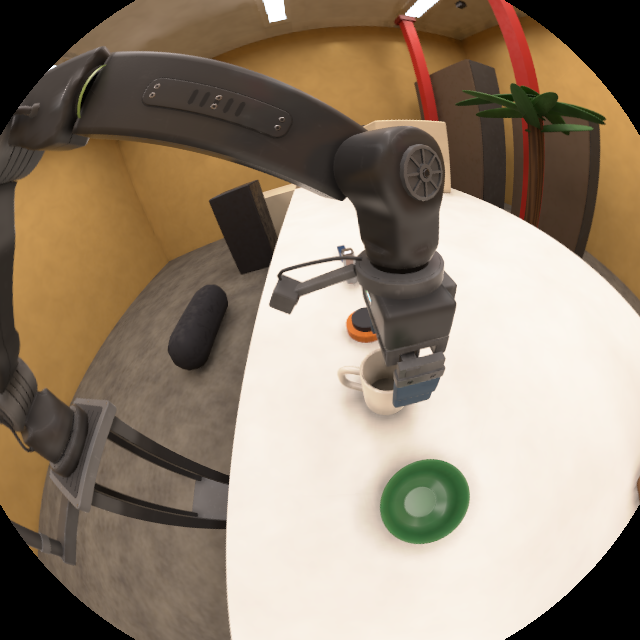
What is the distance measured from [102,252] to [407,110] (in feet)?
20.482

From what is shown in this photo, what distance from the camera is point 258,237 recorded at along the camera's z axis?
226.2cm

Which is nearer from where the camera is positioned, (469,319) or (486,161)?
(469,319)

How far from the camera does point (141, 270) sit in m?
3.541

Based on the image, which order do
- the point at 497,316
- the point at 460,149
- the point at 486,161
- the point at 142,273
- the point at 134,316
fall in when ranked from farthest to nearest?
the point at 142,273 > the point at 134,316 > the point at 460,149 > the point at 486,161 > the point at 497,316

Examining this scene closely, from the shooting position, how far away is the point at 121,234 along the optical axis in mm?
2940

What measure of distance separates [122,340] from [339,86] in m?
5.477

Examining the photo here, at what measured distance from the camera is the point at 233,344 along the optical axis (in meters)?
1.652

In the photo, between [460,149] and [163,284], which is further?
[163,284]

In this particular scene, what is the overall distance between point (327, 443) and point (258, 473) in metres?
0.112

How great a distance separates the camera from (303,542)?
0.577 ft

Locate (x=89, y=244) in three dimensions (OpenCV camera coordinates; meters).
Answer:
(-3.946, -1.293, 2.167)

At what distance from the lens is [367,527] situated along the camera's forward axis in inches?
7.07

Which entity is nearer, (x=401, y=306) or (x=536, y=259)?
(x=401, y=306)

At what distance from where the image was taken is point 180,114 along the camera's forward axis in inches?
2.82

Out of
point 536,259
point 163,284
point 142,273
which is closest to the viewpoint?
point 536,259

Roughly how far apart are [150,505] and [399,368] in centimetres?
63.0

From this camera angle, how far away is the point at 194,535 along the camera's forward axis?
622 mm

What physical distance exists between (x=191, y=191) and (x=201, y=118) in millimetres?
5011

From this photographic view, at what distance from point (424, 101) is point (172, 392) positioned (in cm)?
476.8

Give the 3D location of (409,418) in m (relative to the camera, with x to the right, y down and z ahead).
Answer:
(0.127, 0.139, 0.277)

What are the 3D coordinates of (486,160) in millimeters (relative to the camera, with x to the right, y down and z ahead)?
(2140, -2050, 1756)

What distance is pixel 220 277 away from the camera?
270.1 cm
